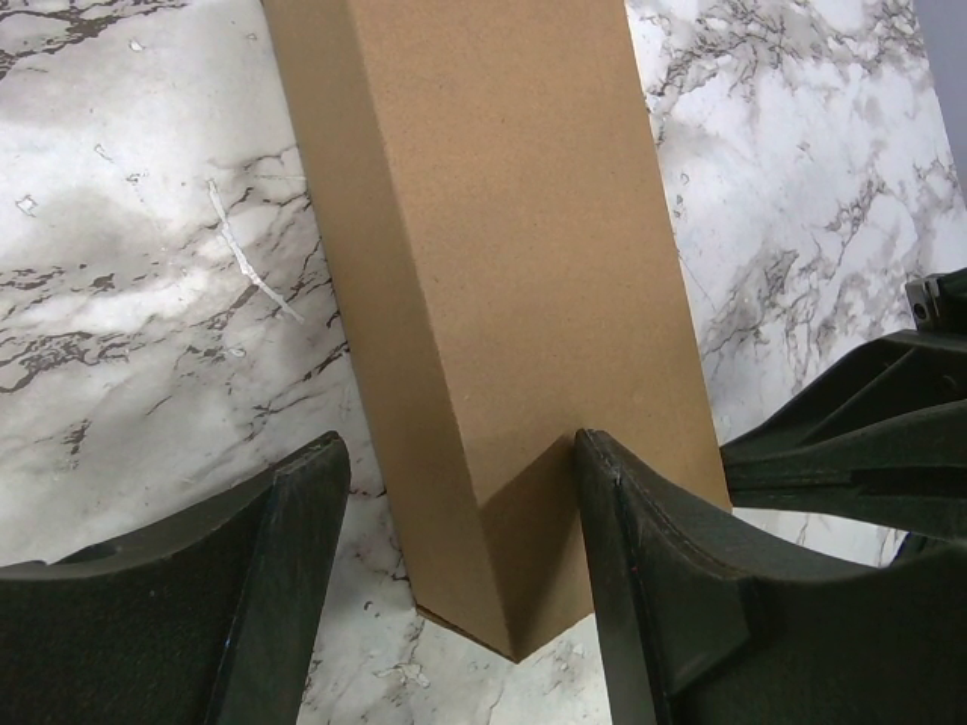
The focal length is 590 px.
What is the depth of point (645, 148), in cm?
17.2
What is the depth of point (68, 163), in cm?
13.5
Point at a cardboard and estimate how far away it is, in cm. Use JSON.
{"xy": [475, 139], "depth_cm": 13.8}
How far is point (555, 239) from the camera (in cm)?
14.9
